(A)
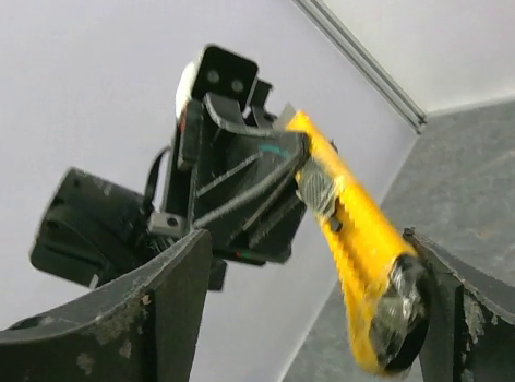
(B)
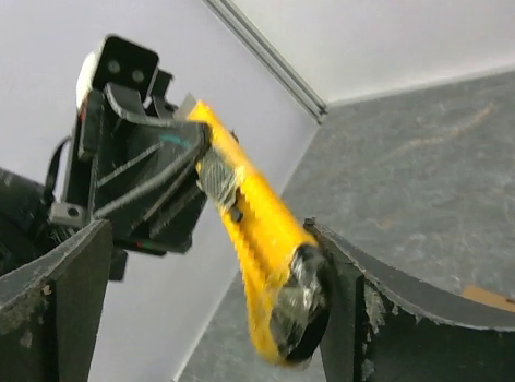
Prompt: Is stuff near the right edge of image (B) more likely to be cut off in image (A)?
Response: yes

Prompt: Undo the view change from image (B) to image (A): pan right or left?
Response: right

